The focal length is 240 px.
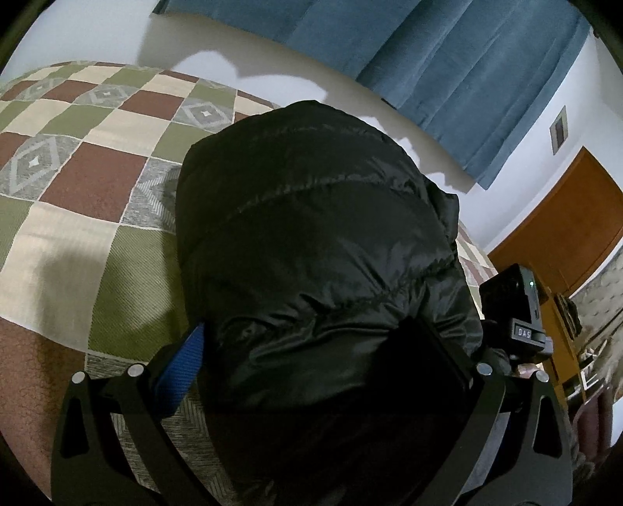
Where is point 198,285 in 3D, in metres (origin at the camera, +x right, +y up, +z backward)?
(-0.056, -0.017, -0.110)

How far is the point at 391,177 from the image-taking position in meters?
0.13

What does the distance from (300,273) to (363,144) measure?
91 mm

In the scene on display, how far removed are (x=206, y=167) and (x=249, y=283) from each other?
88 mm

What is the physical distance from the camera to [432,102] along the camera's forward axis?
61.0cm

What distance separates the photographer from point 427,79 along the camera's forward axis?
55.0cm

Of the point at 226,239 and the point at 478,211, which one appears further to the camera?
the point at 478,211

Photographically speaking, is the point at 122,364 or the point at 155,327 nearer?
the point at 122,364

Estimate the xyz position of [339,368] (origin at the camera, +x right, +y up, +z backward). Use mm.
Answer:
(12, -47, -89)

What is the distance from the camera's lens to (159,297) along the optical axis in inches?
5.34

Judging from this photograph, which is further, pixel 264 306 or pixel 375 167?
pixel 375 167

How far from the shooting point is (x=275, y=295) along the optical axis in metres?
0.10

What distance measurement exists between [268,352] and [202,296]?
0.145 feet

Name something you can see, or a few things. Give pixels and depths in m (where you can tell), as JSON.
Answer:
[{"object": "checkered bedspread", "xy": [78, 164]}, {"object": "brown wooden door", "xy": [564, 230]}, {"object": "black quilted puffer jacket", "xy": [311, 249], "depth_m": 0.101}]

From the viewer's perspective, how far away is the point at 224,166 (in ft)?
0.43

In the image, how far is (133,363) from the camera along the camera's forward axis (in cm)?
10.1

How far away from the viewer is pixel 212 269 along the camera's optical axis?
0.11 m

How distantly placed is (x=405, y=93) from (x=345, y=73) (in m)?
0.20
